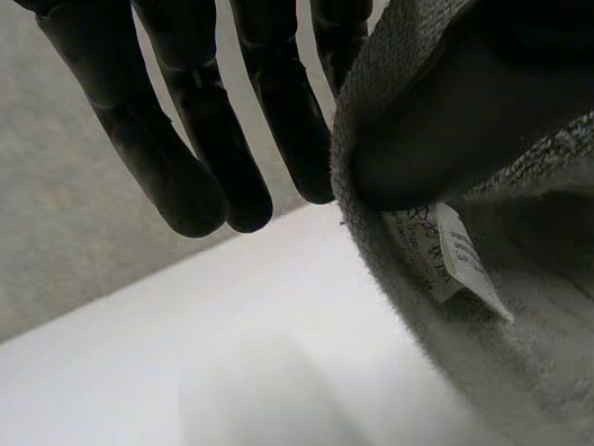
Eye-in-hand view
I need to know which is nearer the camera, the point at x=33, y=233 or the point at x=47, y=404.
The point at x=47, y=404 is closer to the camera.
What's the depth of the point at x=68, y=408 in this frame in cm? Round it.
Approximately 40 cm.
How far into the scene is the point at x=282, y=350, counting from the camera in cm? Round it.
Somewhere near 38 cm.
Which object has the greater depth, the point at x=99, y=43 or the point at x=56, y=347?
The point at x=56, y=347 is the more distant one.
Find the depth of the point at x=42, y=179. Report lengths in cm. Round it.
About 57 cm.
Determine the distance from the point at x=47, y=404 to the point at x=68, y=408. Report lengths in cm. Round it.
~3 cm
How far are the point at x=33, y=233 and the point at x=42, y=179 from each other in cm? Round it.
Roughly 7 cm.
